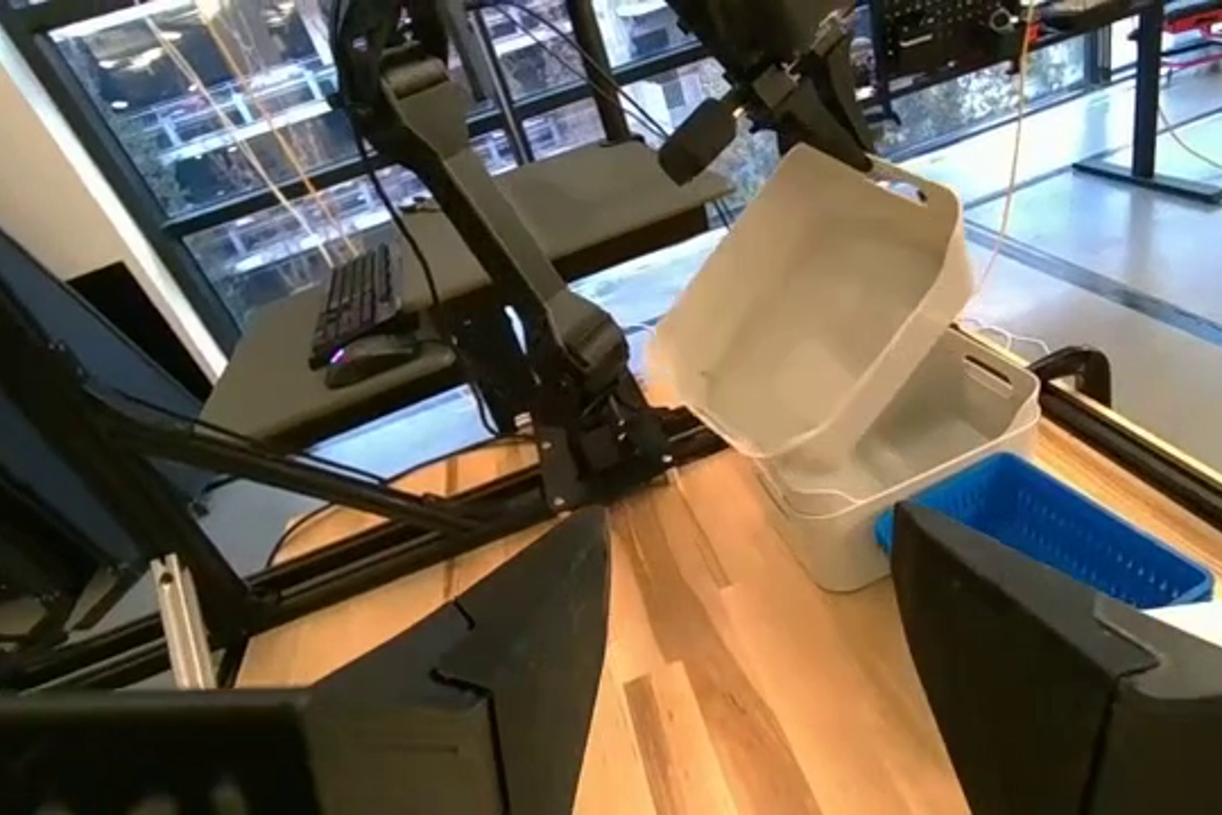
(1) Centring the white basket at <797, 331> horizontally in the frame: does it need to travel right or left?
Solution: left
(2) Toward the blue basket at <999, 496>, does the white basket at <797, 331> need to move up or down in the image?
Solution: down
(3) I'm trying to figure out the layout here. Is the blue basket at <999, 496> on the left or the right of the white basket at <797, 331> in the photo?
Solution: right
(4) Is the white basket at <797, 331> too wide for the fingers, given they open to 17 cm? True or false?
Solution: True
